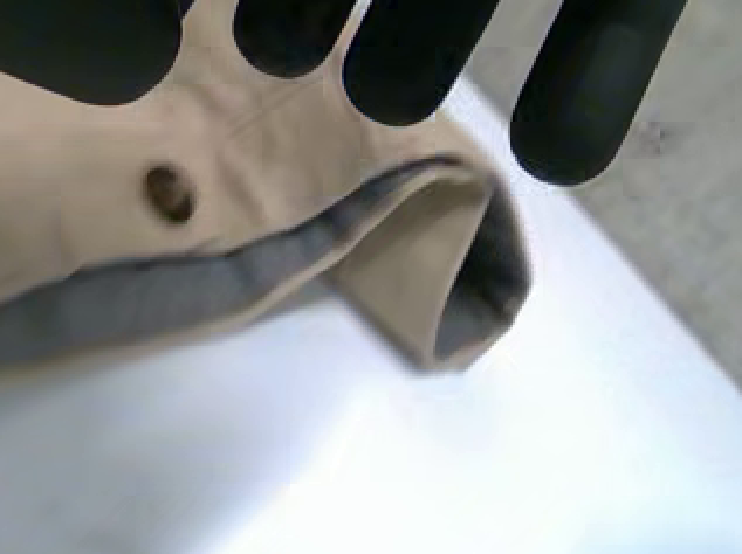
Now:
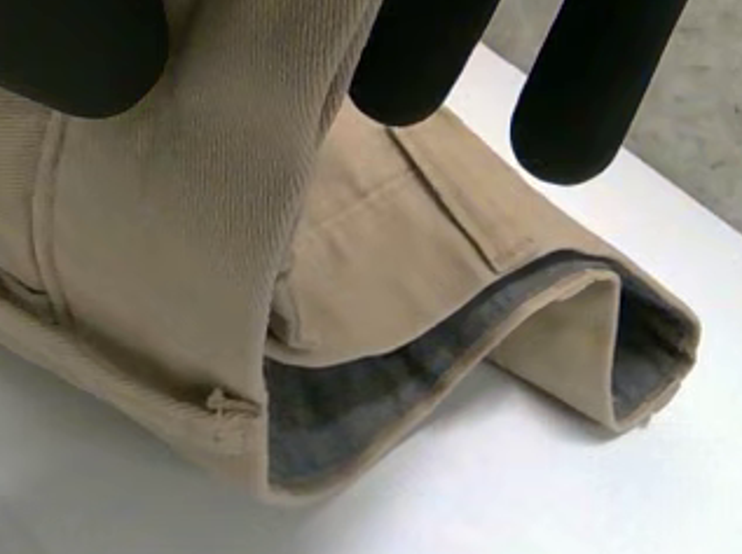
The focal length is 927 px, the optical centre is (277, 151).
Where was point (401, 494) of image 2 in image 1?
[201, 367]
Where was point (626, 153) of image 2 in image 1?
hidden
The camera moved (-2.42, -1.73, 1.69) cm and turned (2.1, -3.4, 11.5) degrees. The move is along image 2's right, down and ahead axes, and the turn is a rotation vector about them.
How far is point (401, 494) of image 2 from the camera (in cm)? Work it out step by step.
Match in image 1: (201, 367)
Lens distortion: small
Corrected for the turn = (201, 367) rotated by (-2.1, 3.4, -11.5) degrees = (304, 408)
Disparity in x = 304 − 401 = -97 px
Pixels from centre = 304 − 277 = 27 px
Depth = (focal length × move right − pixels from centre × move ahead) ÷ disparity = (927 × (-2.42) − 27 × 1.69) ÷ (-97) = (-2243.34 − 45.63) ÷ (-97) = -2288.97 ÷ (-97) = 23.6 cm
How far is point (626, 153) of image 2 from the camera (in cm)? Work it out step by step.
Match in image 1: hidden, so can't triangulate
Depth ≈ 63.1 cm
